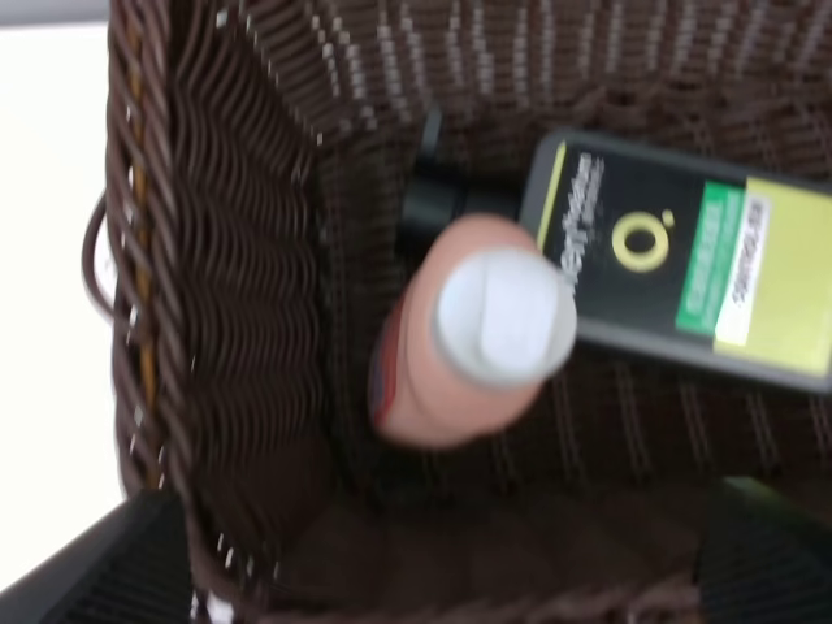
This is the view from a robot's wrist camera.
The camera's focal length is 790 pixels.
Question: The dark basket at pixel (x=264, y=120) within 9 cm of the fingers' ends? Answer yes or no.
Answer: no

